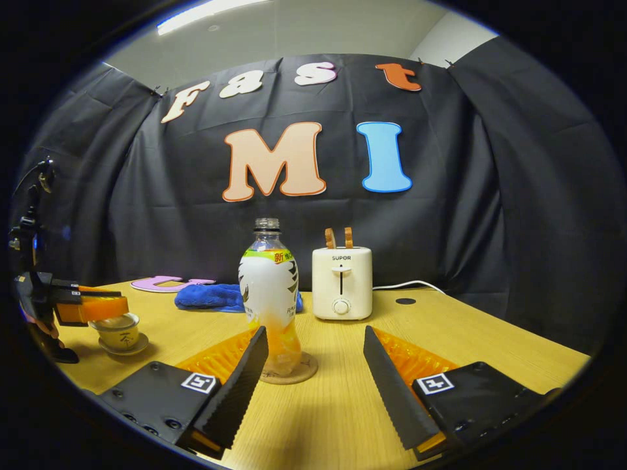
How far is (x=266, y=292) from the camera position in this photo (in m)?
0.159

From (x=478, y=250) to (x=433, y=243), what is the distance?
155mm

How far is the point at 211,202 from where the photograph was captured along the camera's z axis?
682 mm

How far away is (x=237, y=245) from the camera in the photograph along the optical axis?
666 mm

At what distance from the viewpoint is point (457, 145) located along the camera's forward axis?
51.4 centimetres

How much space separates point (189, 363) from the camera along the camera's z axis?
74mm

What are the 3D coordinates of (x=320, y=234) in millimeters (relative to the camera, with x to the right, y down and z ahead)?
(19, -3, 588)

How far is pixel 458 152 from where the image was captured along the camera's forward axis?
0.513m

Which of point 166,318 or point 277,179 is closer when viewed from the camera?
point 166,318

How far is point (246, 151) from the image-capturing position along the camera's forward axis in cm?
65.5

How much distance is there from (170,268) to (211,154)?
0.525m

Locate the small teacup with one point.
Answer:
(120, 332)

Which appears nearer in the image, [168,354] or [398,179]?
[168,354]

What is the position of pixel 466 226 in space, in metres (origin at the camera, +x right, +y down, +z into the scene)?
(0.440, -0.032, 0.489)

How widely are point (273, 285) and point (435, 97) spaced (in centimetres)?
92.4

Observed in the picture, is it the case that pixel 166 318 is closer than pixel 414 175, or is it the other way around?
pixel 166 318

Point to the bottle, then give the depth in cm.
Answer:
(268, 294), 15.9 cm

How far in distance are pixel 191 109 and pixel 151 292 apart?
36.89 inches

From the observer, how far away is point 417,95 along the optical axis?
56.5 cm
